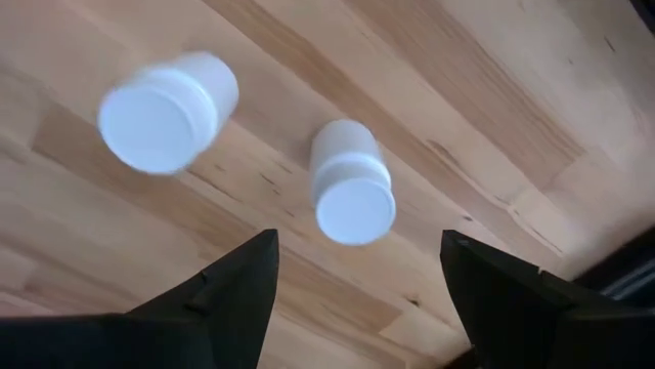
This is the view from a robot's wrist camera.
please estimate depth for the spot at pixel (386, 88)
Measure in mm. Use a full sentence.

The spot at pixel (386, 88) appears at a camera distance of 188 mm.

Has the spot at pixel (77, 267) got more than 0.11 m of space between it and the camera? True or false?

true

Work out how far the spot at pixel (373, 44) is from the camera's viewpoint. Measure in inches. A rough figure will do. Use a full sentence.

Looking through the camera, the spot at pixel (373, 44) is about 7 in away.

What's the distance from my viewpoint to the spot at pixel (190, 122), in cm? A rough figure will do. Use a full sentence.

Measured from the camera, the spot at pixel (190, 122) is 12 cm away.

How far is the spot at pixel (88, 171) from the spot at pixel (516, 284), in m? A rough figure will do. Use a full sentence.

The straight-line distance between the spot at pixel (88, 171) and the spot at pixel (516, 284) is 0.23 m.

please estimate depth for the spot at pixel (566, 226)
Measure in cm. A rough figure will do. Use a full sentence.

The distance from the camera to the spot at pixel (566, 226) is 25 cm.

